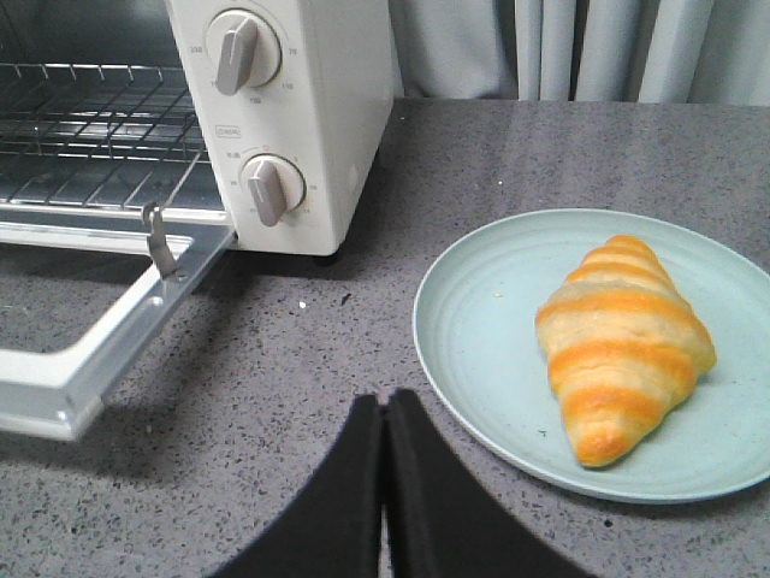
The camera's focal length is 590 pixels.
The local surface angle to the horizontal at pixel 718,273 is 47 deg.
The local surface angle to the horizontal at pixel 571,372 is 47 deg.
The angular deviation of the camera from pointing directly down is 48 deg.
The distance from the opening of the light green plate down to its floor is 22 mm.
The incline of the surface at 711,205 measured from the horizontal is 0 deg.
